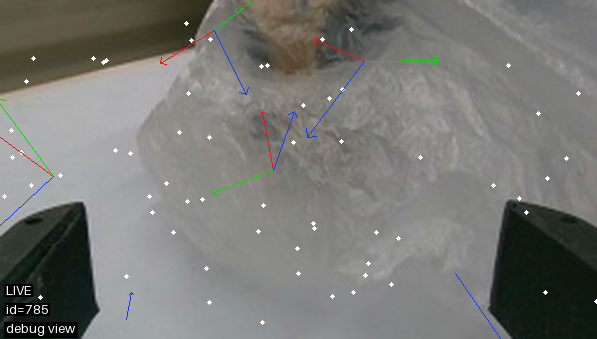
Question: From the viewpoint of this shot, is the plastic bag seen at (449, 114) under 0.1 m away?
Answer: no

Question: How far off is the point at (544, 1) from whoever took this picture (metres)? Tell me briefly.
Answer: 0.195 m from the camera.

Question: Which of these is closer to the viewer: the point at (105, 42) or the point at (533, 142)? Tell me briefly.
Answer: That would be the point at (533, 142).

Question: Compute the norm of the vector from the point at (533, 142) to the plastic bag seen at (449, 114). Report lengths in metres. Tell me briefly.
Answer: The distance is about 0.032 m.

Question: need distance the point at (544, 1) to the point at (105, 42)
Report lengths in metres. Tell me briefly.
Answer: I get 1.783 m.

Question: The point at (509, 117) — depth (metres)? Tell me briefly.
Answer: Close to 0.202 m.

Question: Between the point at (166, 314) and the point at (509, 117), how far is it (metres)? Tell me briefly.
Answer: I'd say 0.166 m.

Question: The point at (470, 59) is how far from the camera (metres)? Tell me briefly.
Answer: 0.208 m.

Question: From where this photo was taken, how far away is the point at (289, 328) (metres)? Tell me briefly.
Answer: Roughly 0.224 m from the viewpoint.

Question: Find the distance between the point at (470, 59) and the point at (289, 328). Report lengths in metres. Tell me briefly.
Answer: Best guess: 0.136 m.

